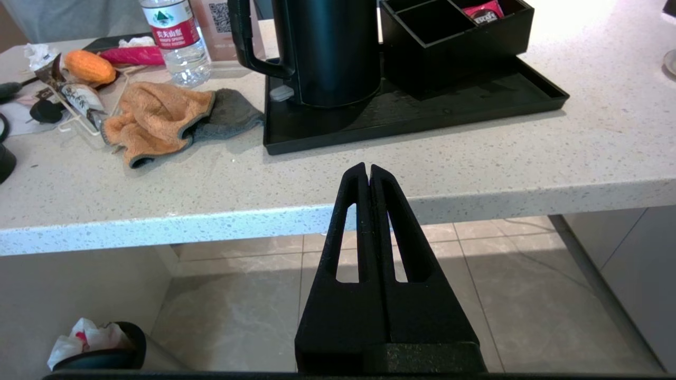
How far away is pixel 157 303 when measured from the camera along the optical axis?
1283 millimetres

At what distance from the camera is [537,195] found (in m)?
0.333

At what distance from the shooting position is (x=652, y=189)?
333mm

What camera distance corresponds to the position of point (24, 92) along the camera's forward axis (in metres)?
0.598

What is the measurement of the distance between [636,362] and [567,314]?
0.201m

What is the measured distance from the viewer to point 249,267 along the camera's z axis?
1391mm

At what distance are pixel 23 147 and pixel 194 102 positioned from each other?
265 mm

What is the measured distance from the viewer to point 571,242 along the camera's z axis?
1304mm

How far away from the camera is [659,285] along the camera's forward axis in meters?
0.933

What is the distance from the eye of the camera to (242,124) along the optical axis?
0.445 meters

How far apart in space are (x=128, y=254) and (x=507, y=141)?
1214mm

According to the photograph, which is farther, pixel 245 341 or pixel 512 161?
pixel 245 341

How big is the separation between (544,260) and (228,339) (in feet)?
3.896

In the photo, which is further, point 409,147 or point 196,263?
point 196,263

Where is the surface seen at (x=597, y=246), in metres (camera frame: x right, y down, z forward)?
(0.891, 0.180, 1.164)

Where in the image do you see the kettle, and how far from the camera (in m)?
(327, 53), 0.409 m

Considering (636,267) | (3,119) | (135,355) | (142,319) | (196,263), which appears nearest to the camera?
(3,119)

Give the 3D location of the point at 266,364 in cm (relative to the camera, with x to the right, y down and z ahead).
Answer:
(-23.8, 56.6, 112.7)
